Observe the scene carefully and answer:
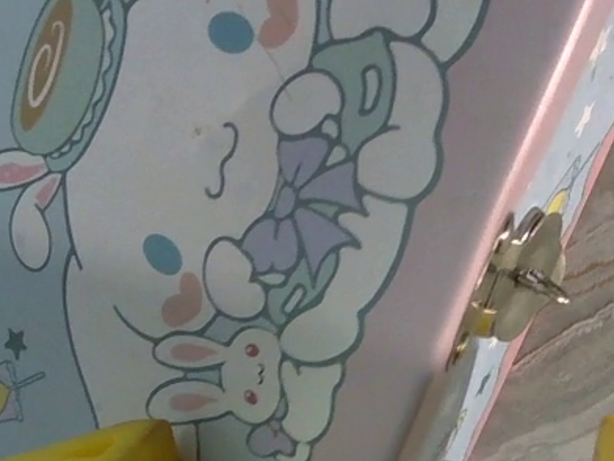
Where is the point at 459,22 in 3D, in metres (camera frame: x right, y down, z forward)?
(0.017, -0.024, 0.068)

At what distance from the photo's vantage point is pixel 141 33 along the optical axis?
0.095 m

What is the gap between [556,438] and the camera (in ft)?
0.442

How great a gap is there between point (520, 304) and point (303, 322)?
0.029m

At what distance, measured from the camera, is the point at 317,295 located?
0.263 ft

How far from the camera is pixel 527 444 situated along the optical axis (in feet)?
0.455

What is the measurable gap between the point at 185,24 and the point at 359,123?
33mm

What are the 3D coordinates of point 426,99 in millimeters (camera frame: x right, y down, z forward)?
(14, -15, 71)

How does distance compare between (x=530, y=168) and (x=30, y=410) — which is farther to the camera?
(x=30, y=410)

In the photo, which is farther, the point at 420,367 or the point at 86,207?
the point at 86,207

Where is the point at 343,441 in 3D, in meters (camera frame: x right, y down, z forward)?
(0.005, 0.027, 0.079)

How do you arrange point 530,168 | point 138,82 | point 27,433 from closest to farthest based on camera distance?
point 530,168 → point 138,82 → point 27,433

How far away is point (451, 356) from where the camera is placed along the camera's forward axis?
7.3 cm

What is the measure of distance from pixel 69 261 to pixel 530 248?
7.5 centimetres

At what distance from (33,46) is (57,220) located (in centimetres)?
3.0

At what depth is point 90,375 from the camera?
10.6cm

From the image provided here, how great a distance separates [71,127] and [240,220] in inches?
1.50

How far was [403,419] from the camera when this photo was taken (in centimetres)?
7.5

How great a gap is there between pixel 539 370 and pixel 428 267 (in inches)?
3.17

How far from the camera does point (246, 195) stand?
86 mm

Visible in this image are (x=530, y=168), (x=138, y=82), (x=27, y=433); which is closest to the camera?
(x=530, y=168)

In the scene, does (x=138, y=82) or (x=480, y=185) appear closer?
(x=480, y=185)

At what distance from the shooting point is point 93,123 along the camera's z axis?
4.03 inches
